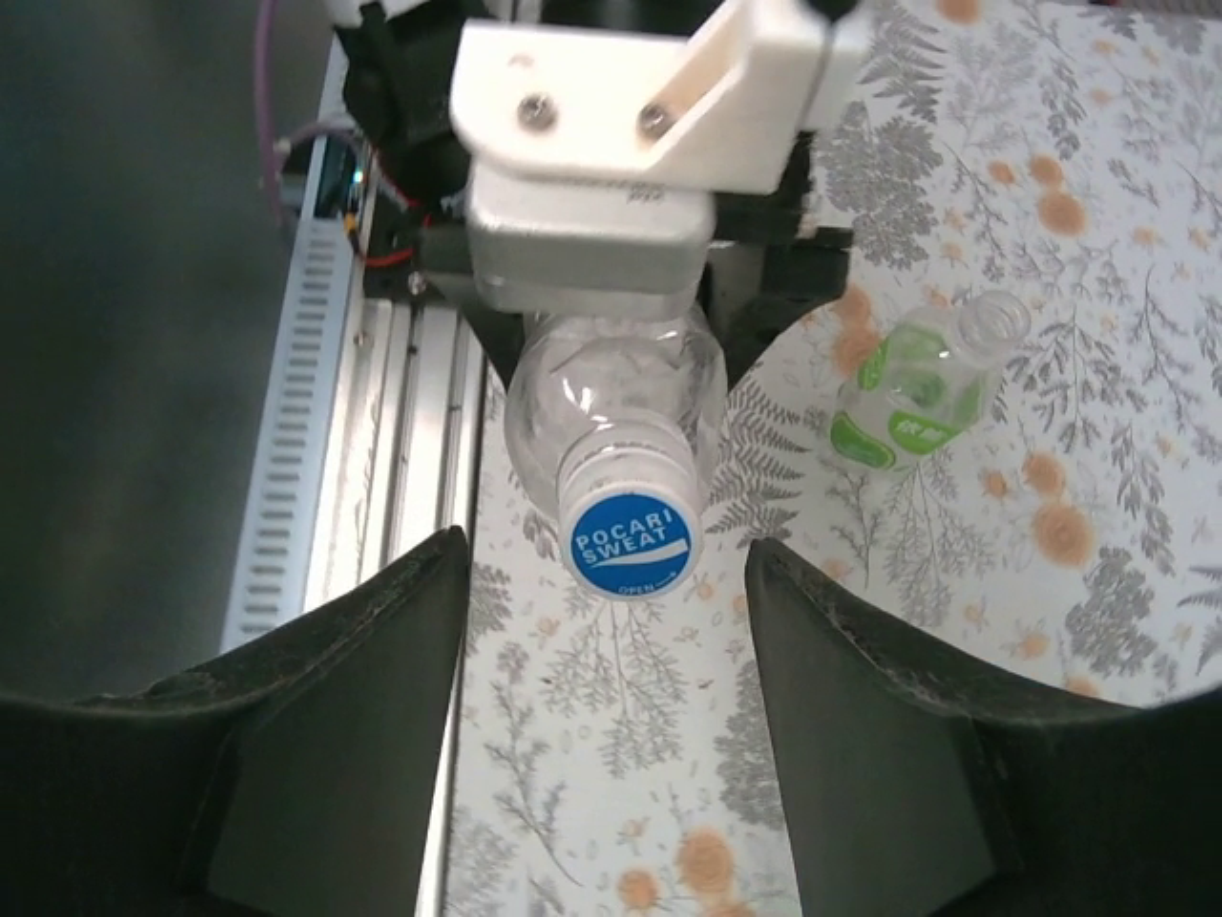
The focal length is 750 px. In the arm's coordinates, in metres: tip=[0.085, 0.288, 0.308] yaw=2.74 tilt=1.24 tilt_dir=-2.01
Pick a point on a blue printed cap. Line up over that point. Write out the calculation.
Blue printed cap: pixel (631, 537)
Spot straight below the gripper: (605, 554)
Offset right in the picture ≈ 0.005 m
Offset up in the picture ≈ 0.003 m
Picture right, in the arm's axes = (cos(yaw), sin(yaw)) = (cos(2.74), sin(2.74)) = (-0.920, 0.391)
Picture up, in the arm's axes = (-sin(yaw), cos(yaw)) = (-0.391, -0.920)
Move = offset right × picture right + offset up × picture up = 0.005 × (-0.920, 0.391) + 0.003 × (-0.391, -0.920) = (-0.006, -0.001) m
Target = tip + move = (0.085, 0.288) + (-0.006, -0.001) = (0.079, 0.287) m
Distance to move = √((-0.006)² + (-0.001)²) = 0.006 m
Already lined up (within 0.02 m)? 0.006 < 0.02, so yes
